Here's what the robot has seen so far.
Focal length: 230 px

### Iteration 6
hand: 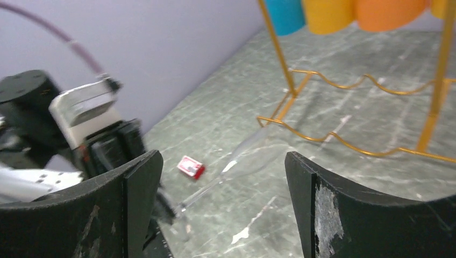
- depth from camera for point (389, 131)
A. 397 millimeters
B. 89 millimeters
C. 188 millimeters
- A. 397 millimeters
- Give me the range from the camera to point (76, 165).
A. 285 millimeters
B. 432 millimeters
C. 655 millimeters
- A. 285 millimeters
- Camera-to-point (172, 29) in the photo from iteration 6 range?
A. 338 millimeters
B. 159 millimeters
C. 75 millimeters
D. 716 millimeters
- D. 716 millimeters

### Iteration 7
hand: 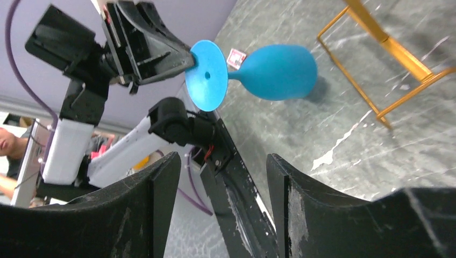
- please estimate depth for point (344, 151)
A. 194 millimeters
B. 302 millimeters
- B. 302 millimeters
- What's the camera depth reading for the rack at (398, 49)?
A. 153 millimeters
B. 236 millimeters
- B. 236 millimeters
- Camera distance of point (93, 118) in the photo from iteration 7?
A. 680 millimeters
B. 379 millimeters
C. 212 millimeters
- B. 379 millimeters
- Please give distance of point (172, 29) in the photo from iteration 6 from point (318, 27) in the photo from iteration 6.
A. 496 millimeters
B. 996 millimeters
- A. 496 millimeters
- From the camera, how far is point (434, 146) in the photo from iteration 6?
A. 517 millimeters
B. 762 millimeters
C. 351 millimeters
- C. 351 millimeters
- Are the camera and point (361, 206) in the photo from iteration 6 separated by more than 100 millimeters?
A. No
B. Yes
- A. No
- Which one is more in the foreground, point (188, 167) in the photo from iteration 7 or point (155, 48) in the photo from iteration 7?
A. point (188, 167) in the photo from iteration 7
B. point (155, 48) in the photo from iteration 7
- B. point (155, 48) in the photo from iteration 7
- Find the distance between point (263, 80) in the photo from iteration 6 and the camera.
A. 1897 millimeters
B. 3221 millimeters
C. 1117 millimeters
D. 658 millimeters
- D. 658 millimeters
